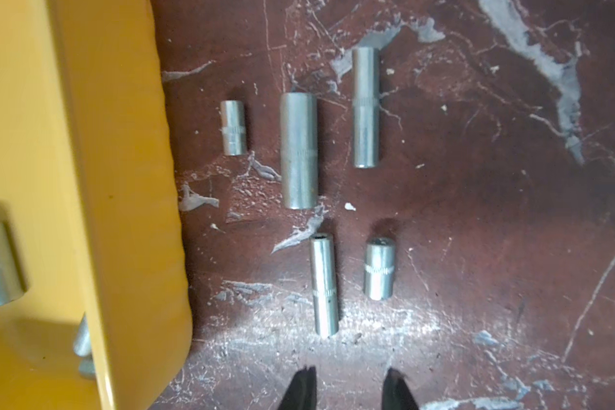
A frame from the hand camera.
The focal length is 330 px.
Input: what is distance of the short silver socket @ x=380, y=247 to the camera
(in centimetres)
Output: 14.8 cm.
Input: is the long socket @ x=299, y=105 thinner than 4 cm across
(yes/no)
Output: Yes.
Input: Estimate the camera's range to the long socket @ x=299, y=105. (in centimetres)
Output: 14.3 cm.
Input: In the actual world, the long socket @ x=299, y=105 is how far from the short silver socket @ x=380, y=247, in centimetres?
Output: 6.9 cm.
